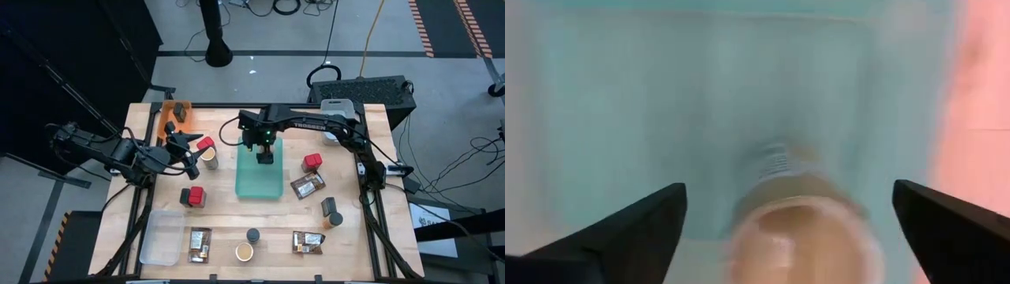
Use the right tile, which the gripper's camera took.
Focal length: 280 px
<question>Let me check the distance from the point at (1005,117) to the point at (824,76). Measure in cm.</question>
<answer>About 13.4 centimeters apart.</answer>
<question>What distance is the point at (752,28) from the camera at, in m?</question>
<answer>Maybe 0.191 meters.</answer>
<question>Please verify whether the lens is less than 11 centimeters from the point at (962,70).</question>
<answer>Nope</answer>
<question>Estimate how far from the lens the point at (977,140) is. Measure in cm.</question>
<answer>About 20.2 centimeters from the camera.</answer>
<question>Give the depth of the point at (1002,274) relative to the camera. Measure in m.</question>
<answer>Somewhere near 0.060 meters.</answer>
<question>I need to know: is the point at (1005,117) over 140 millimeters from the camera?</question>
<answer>Yep</answer>
